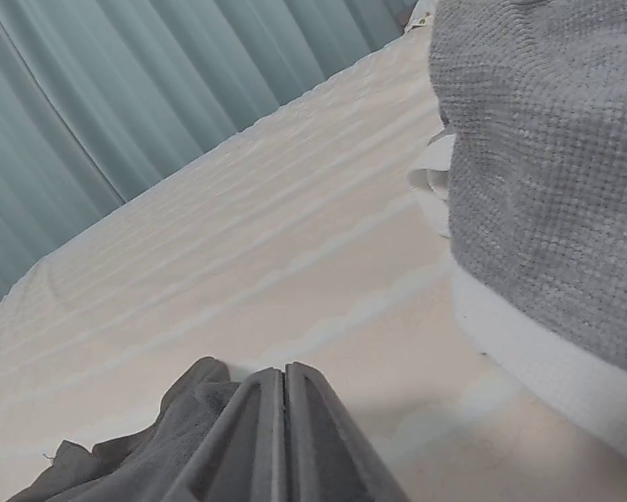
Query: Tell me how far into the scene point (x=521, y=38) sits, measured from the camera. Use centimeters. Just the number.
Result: 10.9
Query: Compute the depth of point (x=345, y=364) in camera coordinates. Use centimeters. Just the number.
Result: 17.5
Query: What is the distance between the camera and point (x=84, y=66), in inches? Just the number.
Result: 40.2
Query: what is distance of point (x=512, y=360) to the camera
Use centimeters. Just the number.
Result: 11.5
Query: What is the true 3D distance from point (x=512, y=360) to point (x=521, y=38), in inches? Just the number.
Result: 4.7
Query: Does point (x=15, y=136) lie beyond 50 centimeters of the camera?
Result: Yes
